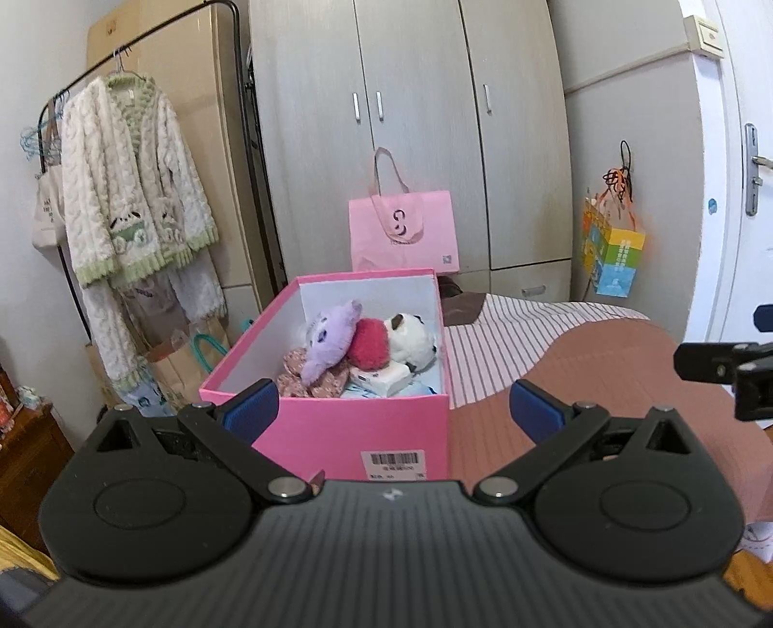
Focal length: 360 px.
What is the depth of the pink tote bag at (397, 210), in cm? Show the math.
Physical size ≈ 31.2 cm
Edge pixels: (349, 210), (451, 210)
Size in pixels = 451 - 349 = 102 px
Depth = focal length × physical size / size in pixels = 360 × 31.2 / 102 = 110.1 cm
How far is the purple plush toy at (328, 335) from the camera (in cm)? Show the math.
Physical size ≈ 8.7 cm
Edge pixels: (313, 382), (339, 306)
Size in pixels = √((339 - 313)² + (382 - 306)²) = 80 px
Depth = focal length × physical size / size in pixels = 360 × 8.7 / 80 = 39.1 cm
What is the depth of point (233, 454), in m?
0.068
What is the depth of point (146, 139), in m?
0.862
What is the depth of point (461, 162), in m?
1.107
